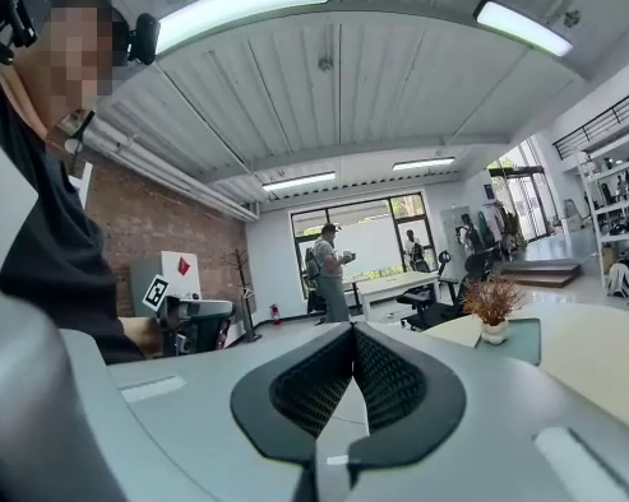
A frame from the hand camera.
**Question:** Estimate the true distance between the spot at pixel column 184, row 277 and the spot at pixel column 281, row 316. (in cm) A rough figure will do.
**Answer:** It's about 317 centimetres.

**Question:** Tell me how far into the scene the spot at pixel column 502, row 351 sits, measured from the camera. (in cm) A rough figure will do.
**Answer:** That's 44 centimetres.

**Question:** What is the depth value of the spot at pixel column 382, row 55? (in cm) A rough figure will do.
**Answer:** It's 113 centimetres away.

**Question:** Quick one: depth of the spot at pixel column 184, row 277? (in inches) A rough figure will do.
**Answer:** Depth: 73 inches.

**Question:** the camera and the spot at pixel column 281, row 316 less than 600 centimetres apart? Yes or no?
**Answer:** Yes

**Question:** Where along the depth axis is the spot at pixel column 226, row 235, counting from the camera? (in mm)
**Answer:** The spot at pixel column 226, row 235 sits about 3948 millimetres away.

